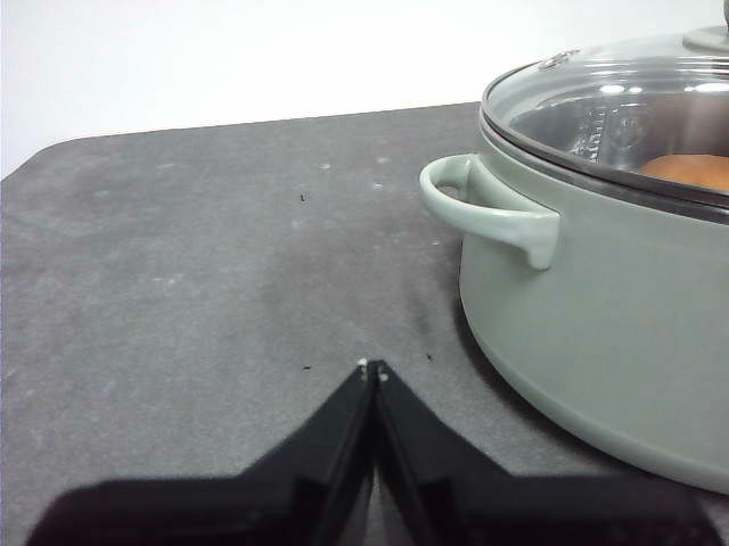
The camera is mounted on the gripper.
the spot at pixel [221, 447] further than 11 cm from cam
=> yes
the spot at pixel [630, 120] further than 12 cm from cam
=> yes
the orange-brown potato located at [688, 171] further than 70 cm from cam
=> no
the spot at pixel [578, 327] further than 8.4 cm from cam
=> yes
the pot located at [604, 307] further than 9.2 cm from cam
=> yes
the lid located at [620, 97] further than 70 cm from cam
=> no
